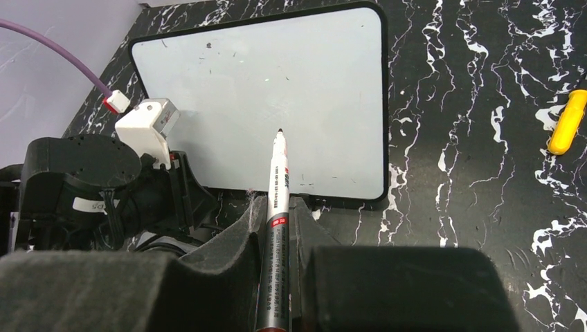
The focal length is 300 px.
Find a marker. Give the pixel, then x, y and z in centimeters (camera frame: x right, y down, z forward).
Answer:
[277, 173], at (-0.8, 0.2, 15.4)

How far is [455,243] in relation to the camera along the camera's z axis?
0.325 metres

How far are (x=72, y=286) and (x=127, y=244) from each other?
0.437 metres

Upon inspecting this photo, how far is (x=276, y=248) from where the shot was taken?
112 millimetres

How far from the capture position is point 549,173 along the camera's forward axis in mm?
325

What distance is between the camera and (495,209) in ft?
1.072

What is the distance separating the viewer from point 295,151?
0.350 metres

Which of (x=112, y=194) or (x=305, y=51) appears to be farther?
(x=305, y=51)

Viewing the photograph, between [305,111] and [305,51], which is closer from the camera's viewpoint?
[305,51]

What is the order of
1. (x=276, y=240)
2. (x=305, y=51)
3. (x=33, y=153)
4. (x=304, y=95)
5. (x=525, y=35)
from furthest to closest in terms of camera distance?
(x=525, y=35) > (x=304, y=95) > (x=305, y=51) > (x=33, y=153) > (x=276, y=240)

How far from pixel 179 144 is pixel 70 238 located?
188 millimetres

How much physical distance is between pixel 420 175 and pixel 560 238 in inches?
5.75

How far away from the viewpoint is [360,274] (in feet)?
0.105

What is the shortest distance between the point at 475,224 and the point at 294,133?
0.222 meters

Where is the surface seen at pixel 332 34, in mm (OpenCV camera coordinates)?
(35, -121, 269)

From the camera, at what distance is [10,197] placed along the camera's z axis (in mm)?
238

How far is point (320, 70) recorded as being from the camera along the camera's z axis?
290mm

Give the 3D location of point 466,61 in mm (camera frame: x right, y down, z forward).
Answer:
(243, -150, 417)
